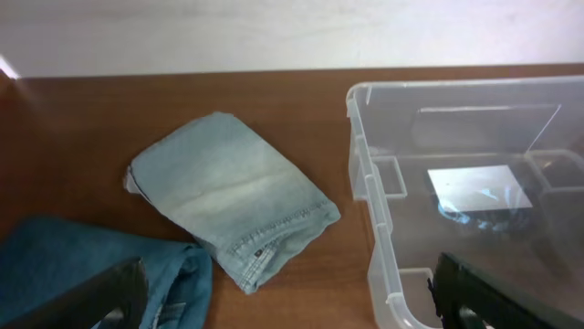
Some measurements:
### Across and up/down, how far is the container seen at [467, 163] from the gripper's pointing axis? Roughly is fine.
Right: 27 centimeters, down: 12 centimeters

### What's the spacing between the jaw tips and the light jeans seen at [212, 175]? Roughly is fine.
Approximately 32 centimeters

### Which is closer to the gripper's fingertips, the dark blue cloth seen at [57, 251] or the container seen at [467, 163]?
The dark blue cloth

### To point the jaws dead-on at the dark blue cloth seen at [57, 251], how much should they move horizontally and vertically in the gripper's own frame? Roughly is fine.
Left: 26 centimeters, down: 15 centimeters

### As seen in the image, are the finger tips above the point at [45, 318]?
Yes

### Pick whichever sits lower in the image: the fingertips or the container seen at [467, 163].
The fingertips

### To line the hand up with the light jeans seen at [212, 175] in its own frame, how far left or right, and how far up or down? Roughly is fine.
Left: 11 centimeters, down: 11 centimeters

